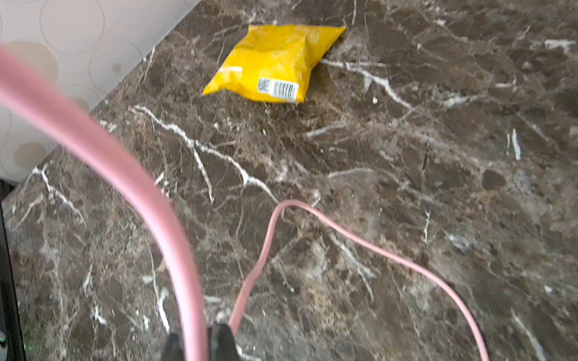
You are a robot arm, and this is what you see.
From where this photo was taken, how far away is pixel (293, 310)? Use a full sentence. The depth of pixel (293, 310) is 35.2 cm.
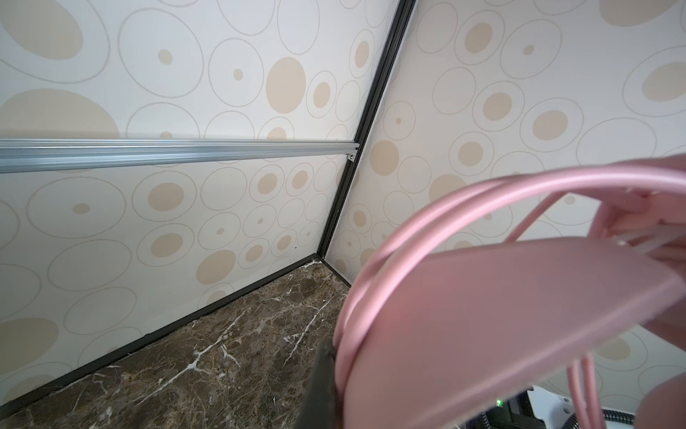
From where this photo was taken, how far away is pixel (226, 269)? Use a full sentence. The depth of pixel (226, 269) is 66.9 cm.
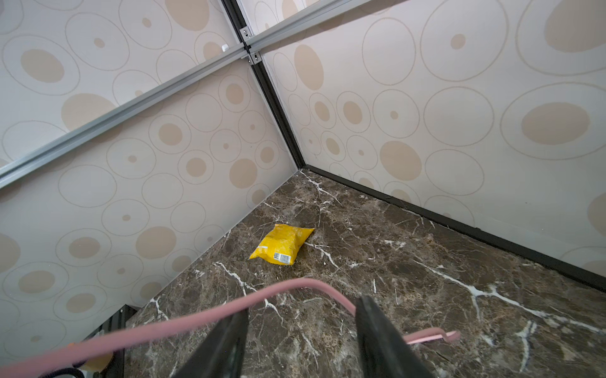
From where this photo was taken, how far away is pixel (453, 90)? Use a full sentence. The depth of pixel (453, 90) is 33.6 cm.
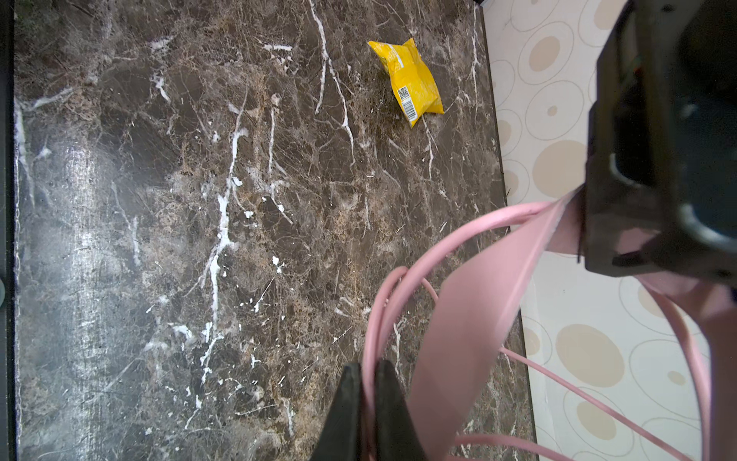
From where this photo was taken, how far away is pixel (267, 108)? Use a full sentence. The depth of pixel (267, 108) is 34.2 cm.
